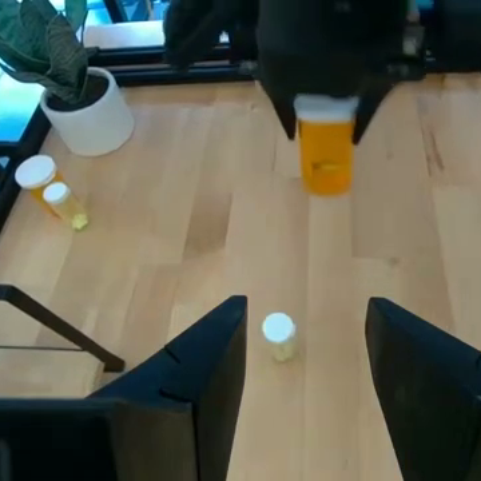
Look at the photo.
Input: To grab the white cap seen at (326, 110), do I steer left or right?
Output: Right
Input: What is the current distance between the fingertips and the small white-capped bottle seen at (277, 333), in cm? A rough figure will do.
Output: 26 cm
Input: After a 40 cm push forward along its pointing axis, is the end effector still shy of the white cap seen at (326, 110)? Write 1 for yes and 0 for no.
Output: 0
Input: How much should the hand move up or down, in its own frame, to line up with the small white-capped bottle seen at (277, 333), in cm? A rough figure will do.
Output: Down 14 cm
